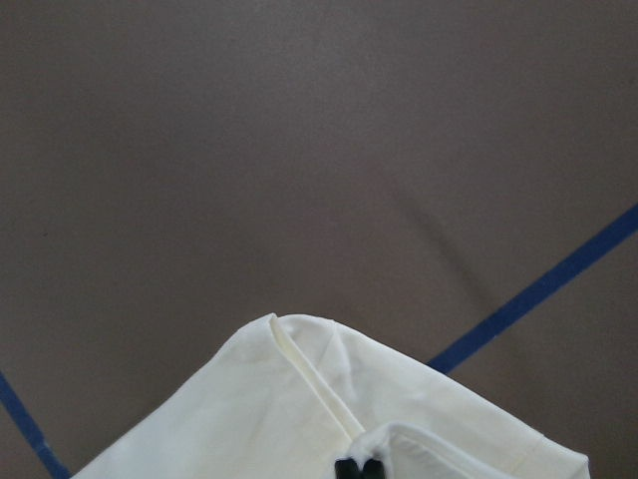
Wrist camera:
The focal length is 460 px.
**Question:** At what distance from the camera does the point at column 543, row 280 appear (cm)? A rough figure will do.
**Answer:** Its depth is about 23 centimeters.

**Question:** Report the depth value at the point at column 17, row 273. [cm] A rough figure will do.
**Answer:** Maybe 26 centimeters.

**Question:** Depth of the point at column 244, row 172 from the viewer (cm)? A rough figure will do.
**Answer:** Close to 25 centimeters.

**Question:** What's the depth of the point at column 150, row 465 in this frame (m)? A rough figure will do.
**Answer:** Maybe 0.24 meters.

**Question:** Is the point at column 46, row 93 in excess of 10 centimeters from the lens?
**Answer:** Yes.

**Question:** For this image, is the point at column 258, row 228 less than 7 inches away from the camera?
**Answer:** No.

